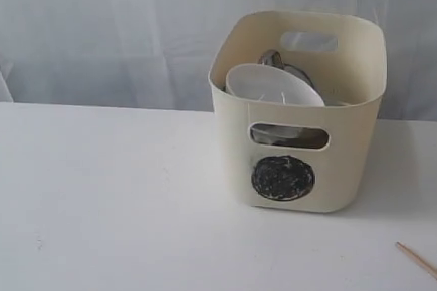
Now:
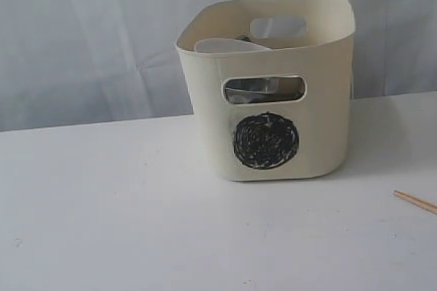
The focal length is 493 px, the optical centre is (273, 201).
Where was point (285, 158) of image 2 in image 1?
[299, 194]
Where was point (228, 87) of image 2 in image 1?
[255, 129]
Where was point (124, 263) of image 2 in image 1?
[139, 286]
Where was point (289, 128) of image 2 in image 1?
[307, 171]
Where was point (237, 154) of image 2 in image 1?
[254, 184]
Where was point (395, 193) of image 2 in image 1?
[397, 245]
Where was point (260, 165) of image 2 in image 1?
[274, 196]
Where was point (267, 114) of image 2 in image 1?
[288, 157]
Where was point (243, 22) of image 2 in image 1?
[275, 35]
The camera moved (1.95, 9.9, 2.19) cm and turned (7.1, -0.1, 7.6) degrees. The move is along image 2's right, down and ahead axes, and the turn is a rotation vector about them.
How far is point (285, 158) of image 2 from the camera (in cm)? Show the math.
Match in image 1: (299, 194)
Lens distortion: small
With the camera's turn undone = (299, 194) rotated by (-7.1, 0.1, -7.6) degrees = (303, 252)
Disparity in y = 252 − 158 = 94 px
Pixels from centre = 252 − 201 = 51 px
Depth = (focal length × move down − pixels from centre × move ahead) ÷ disparity = (493 × 9.9 − 51 × 2.19) ÷ 94 = (4880.7 − 111.69) ÷ 94 = 4769.01 ÷ 94 = 50.7 cm
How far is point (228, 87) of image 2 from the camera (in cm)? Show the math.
Match in image 1: (255, 129)
Lens distortion: small
With the camera's turn undone = (255, 129) rotated by (-7.1, 0.1, -7.6) degrees = (251, 193)
Disparity in y = 193 − 87 = 106 px
Pixels from centre = 193 − 201 = -8 px
Depth = (focal length × move down − pixels from centre × move ahead) ÷ disparity = (493 × 9.9 − (-8) × 2.19) ÷ 106 = (4880.7 − (-17.52)) ÷ 106 = 4898.22 ÷ 106 = 46.2 cm
